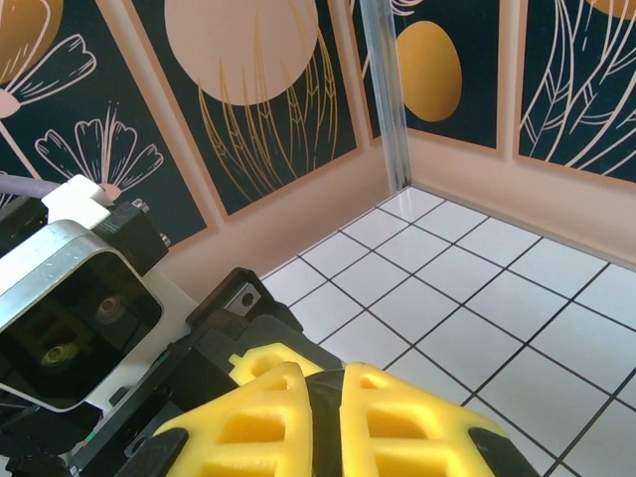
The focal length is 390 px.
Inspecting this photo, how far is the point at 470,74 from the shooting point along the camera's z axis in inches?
25.17

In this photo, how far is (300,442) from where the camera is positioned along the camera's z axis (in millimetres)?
60

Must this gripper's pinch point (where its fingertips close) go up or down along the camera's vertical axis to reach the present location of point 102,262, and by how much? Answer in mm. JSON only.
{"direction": "up", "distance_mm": 29}

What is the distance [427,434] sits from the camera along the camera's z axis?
0.224 feet

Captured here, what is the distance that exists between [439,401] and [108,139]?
24.70 inches

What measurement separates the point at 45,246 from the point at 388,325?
515 mm

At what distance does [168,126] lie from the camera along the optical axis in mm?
613

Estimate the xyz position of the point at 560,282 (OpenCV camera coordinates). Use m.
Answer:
(0.348, 0.057, 0.556)

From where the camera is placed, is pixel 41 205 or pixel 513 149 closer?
pixel 41 205

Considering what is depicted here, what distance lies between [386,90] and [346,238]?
310 mm

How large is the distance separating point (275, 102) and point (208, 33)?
0.507 ft

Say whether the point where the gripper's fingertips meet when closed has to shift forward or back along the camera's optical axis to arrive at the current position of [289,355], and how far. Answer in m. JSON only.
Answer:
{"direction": "forward", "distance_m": 0.042}

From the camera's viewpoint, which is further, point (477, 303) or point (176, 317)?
point (477, 303)

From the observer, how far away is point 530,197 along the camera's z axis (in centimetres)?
66.4

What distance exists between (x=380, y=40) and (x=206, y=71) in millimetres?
336

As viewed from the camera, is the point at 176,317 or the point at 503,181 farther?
the point at 503,181

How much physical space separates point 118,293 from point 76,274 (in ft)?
0.05

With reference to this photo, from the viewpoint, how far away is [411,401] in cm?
7.1

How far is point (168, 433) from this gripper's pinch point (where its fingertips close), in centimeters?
4.0

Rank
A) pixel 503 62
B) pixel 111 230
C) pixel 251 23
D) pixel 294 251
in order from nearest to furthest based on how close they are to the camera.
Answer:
1. pixel 111 230
2. pixel 503 62
3. pixel 251 23
4. pixel 294 251

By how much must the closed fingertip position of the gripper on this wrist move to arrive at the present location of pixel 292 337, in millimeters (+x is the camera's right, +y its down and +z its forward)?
(-11, -1, 47)

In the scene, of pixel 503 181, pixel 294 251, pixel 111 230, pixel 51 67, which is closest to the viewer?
pixel 111 230

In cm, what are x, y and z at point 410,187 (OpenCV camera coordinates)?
(20.5, -12.2, 86.4)

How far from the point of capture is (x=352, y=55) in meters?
0.74

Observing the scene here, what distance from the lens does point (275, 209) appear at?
775 millimetres

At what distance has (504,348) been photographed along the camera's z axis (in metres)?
0.50

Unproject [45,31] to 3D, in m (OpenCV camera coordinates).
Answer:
(-0.343, -0.266, 0.489)
